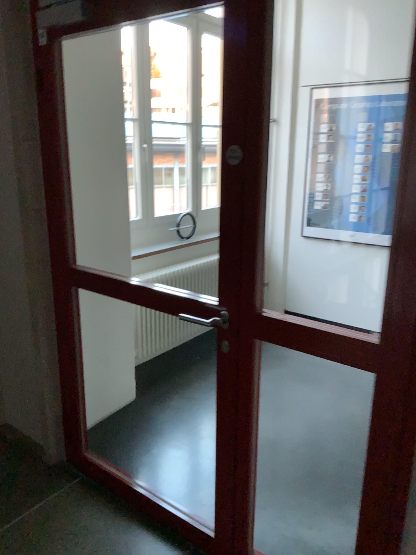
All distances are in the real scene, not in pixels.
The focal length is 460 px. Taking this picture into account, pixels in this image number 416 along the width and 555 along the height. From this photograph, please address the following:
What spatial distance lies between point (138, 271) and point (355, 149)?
2071 millimetres

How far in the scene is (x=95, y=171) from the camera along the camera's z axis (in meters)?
2.52

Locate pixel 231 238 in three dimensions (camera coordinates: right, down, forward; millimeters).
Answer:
(79, -105, 1477)

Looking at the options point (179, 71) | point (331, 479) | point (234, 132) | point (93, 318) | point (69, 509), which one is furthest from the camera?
point (179, 71)

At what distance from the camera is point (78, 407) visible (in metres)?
2.31

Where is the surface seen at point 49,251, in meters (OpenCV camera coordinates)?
(-0.74, -0.09, 2.16)

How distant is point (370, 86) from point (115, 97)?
2.22 metres

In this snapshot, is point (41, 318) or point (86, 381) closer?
point (41, 318)

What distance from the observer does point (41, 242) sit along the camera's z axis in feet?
7.19

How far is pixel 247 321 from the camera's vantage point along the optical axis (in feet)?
5.10

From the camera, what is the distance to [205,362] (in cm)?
367

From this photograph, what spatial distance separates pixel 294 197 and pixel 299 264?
0.64 meters

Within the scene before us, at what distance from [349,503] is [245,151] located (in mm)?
1744

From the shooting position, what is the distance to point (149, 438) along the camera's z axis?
8.79 feet

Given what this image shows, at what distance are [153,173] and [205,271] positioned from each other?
2.90 ft

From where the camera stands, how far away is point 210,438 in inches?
105

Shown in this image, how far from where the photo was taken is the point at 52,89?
1.96 meters

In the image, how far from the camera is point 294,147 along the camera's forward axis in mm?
4188

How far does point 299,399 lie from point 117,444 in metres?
1.23

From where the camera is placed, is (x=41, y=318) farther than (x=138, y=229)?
No

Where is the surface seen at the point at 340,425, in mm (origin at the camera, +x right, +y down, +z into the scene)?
(808, 932, 2807)

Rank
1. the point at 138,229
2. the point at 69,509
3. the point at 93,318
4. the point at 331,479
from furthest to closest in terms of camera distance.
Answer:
the point at 138,229, the point at 93,318, the point at 331,479, the point at 69,509

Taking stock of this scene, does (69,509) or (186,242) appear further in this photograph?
(186,242)
